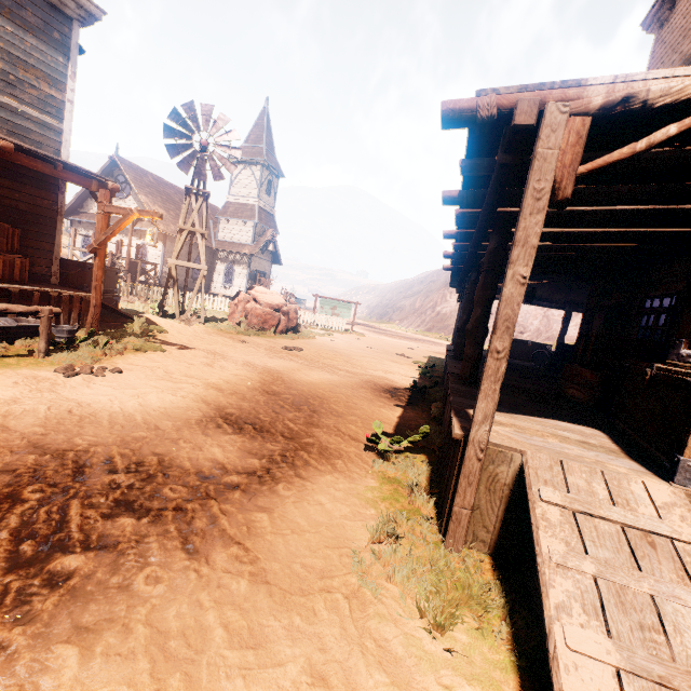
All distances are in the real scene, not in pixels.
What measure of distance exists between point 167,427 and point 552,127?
483 cm

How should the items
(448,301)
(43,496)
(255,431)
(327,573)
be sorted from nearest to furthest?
(327,573) → (43,496) → (255,431) → (448,301)

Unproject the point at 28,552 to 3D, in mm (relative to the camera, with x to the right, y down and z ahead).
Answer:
(-1988, 1297, 2168)

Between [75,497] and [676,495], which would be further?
[75,497]

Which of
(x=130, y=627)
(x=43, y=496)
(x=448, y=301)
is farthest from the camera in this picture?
(x=448, y=301)

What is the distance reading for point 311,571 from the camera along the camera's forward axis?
2.42 metres

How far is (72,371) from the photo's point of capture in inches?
214

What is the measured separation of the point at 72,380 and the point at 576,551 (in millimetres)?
6407

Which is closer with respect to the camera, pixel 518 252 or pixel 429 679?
pixel 429 679

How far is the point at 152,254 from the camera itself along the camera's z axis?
2766 centimetres

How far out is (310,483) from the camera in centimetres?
355

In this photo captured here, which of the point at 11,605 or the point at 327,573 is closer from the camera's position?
the point at 11,605

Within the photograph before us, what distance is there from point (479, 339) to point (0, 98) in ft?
38.0

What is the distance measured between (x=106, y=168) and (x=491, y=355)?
116 ft

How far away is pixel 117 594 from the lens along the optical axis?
1.99m

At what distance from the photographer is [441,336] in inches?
1720

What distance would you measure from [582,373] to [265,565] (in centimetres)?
563

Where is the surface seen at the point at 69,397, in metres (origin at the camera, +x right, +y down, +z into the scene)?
(-3.69, 0.70, 4.62)

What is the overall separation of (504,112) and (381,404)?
17.8 ft

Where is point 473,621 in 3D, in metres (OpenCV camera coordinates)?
(0.81, 1.75, 2.19)

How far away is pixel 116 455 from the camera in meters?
3.42

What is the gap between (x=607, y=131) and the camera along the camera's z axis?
10.1 ft

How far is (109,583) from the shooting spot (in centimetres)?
205
